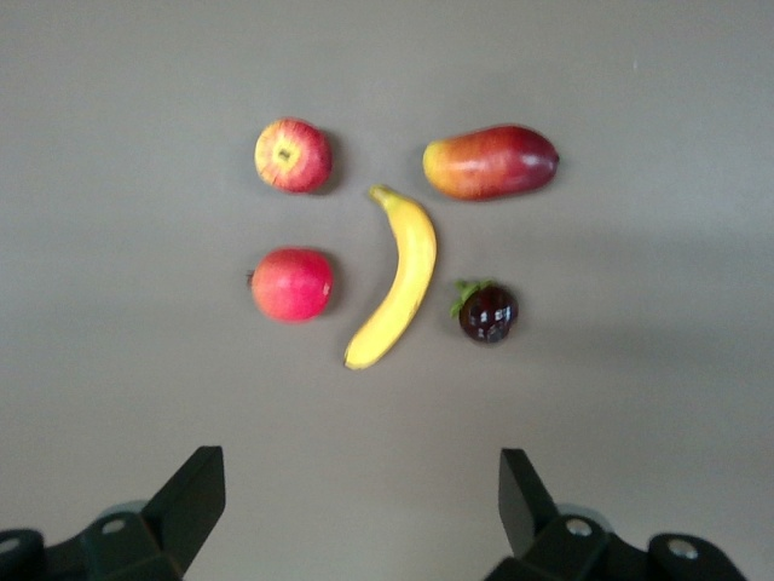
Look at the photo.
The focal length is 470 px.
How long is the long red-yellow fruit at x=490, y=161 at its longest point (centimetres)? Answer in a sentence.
End to end, the long red-yellow fruit at x=490, y=161 spans about 11.8 cm.

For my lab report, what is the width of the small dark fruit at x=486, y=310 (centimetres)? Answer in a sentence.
The real-world width of the small dark fruit at x=486, y=310 is close to 5.5 cm.

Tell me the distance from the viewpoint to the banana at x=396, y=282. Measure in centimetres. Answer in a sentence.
Seen from the camera, the banana at x=396, y=282 lies at a depth of 46.7 cm.

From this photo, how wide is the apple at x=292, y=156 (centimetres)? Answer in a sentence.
Side to side, the width of the apple at x=292, y=156 is about 7.1 cm.

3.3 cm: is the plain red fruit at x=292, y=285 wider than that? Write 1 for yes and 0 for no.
1

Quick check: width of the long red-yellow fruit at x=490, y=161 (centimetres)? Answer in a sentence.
The long red-yellow fruit at x=490, y=161 is approximately 6.1 cm in width.

